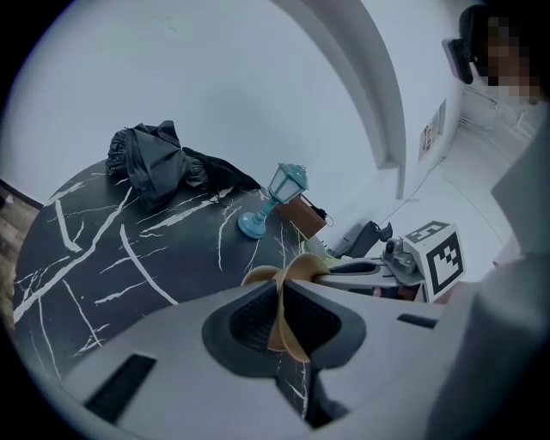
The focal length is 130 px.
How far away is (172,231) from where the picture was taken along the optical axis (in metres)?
0.170

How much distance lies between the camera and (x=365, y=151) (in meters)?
0.687

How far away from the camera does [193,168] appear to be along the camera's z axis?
0.795 ft

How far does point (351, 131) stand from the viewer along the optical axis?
0.552m

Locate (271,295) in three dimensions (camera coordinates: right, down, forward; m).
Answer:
(-0.004, 0.062, 0.094)

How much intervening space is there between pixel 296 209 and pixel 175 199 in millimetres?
396

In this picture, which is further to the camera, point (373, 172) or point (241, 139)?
point (373, 172)

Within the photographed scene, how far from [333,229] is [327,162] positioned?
71.8cm

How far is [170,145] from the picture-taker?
0.179 m

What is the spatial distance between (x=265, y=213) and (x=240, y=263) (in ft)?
0.404

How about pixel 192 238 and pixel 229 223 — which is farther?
pixel 229 223

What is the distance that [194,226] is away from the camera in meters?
0.206

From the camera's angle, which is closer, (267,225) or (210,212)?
(210,212)

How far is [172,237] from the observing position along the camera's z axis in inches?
6.45

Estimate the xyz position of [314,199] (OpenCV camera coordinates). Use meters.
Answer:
(0.259, -0.120, 0.853)

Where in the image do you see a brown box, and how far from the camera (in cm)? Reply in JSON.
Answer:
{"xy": [301, 215], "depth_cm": 50.1}

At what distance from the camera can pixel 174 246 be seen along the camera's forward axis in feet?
0.516

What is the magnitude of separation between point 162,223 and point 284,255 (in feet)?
0.903
